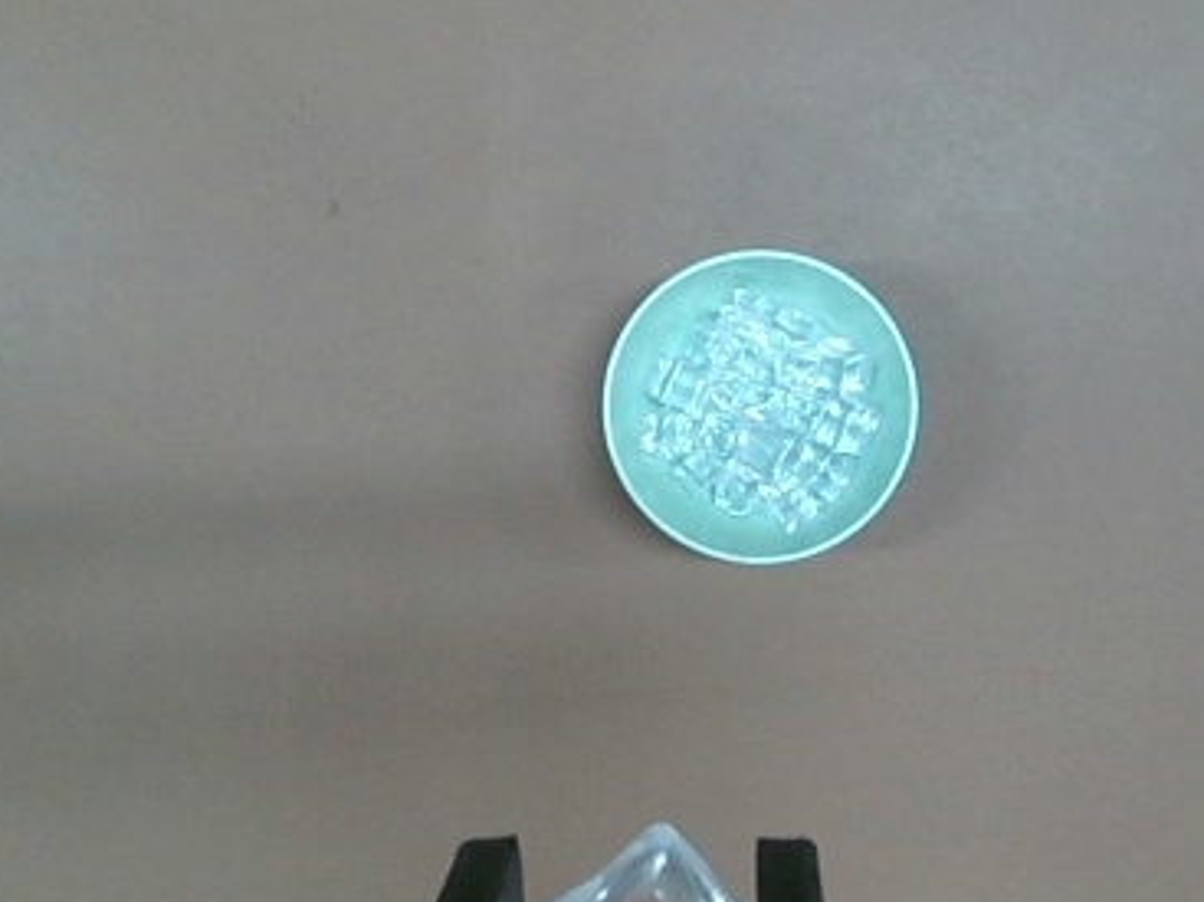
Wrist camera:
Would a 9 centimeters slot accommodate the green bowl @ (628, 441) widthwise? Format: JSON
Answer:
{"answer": false}
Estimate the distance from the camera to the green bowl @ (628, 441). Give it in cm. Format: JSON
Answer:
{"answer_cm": 56.9}
